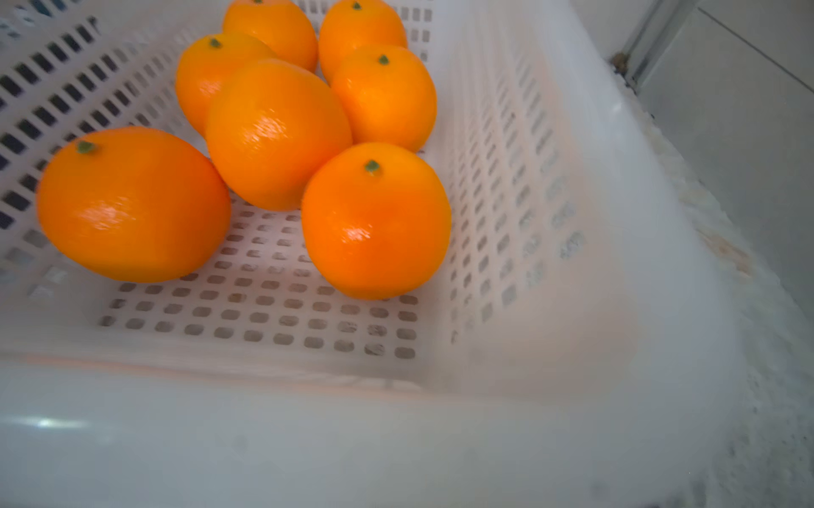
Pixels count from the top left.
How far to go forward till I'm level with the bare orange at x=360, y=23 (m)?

0.202 m

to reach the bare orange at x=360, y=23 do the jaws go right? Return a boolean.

False

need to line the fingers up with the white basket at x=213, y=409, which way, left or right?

Left

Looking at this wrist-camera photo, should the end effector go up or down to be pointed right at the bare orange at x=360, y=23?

Up

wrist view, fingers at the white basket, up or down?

Up

